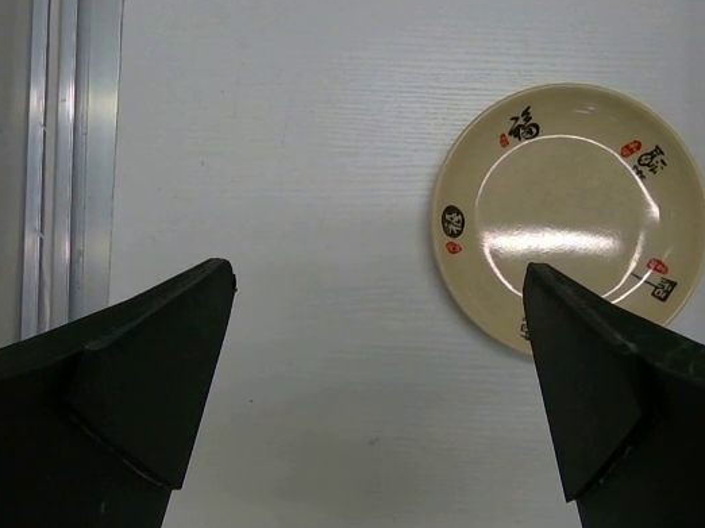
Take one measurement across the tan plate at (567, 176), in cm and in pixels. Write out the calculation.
Real size ~ 15.1 cm
Opposite edges: (434, 240), (702, 184)
Apparent size = sqrt((702 - 434)**2 + (240 - 184)**2) = 274 px
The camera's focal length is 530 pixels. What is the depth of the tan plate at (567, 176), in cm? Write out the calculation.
Depth = focal length * real size / apparent size = 530 * 15.1 / 274 = 29.2 cm
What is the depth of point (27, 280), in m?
0.337
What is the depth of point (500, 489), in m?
0.294
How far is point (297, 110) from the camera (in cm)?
31.0
